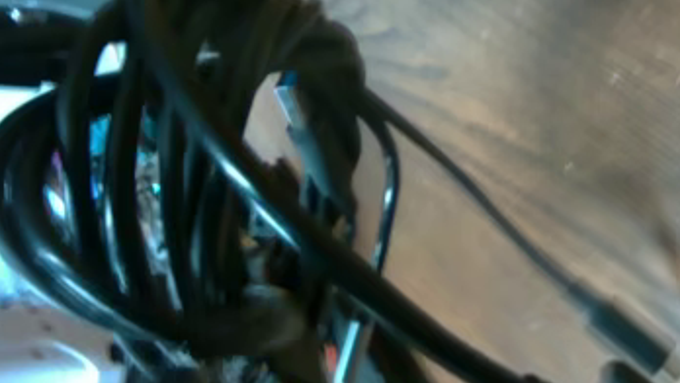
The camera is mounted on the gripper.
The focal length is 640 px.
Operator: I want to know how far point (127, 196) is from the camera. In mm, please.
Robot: 100
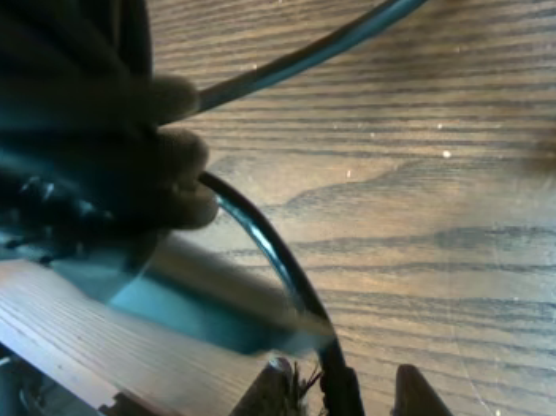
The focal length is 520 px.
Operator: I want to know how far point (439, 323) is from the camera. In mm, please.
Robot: 147
